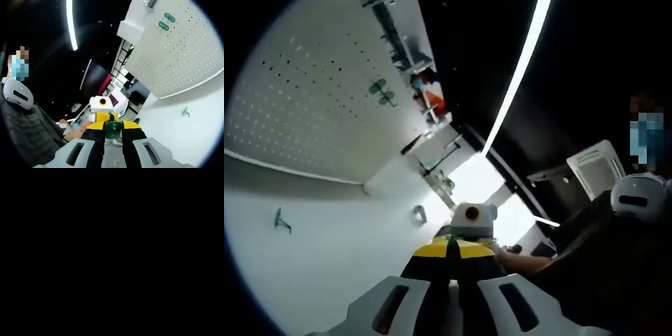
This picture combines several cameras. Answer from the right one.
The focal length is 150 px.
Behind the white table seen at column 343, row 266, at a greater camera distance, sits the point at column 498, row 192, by 5.05 metres.
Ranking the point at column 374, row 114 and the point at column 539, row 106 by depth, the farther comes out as the point at column 539, row 106.
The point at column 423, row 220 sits 0.86 metres from the camera.
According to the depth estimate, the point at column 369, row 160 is 0.47 metres from the camera.
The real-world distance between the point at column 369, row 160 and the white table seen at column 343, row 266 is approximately 0.36 metres.
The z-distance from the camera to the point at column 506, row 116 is 3.08 metres.
